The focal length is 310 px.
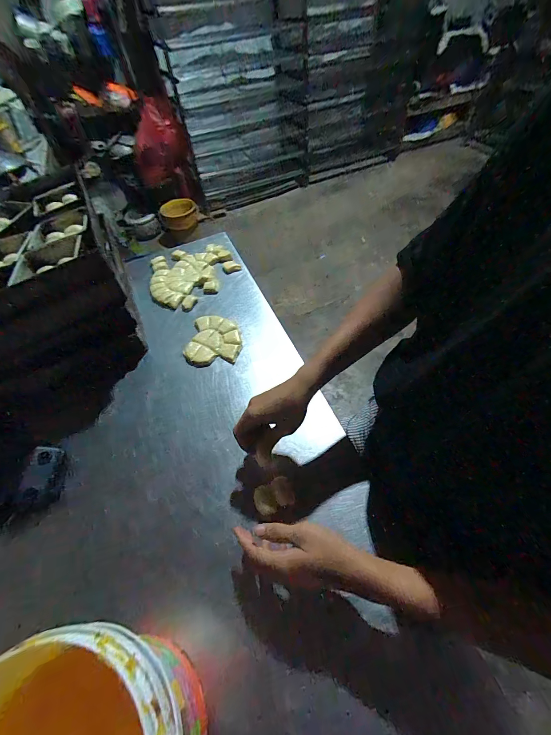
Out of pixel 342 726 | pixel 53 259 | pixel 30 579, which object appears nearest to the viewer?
pixel 342 726

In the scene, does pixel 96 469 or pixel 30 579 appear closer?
pixel 30 579

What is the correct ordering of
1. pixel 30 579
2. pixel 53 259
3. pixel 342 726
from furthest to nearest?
pixel 53 259 > pixel 30 579 > pixel 342 726

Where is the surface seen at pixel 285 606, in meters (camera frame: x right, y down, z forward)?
(0.013, 0.329, 0.426)

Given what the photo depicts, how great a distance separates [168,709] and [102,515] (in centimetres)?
38.0

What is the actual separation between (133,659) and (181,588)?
0.216m

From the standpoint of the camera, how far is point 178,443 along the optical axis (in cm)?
57.9

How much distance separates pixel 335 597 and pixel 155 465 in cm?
36.2

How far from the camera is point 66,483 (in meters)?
0.574

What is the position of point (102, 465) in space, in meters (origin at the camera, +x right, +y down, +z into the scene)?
(-0.336, 0.191, 0.603)

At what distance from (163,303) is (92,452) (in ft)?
1.232

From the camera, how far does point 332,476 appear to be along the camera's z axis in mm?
503

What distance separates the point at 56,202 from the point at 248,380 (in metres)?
0.664

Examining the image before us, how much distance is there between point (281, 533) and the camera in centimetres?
37.9

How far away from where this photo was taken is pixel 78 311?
1.944 feet

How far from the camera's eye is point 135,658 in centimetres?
28.0

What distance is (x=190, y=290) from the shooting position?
800mm

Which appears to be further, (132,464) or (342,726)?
(132,464)

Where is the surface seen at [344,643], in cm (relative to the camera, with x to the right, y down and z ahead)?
(8.9, 35.5, 39.9)

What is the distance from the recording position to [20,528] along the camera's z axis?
529mm

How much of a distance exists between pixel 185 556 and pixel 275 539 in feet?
0.669

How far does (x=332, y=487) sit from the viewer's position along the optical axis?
0.494 metres

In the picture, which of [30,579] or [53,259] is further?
[53,259]
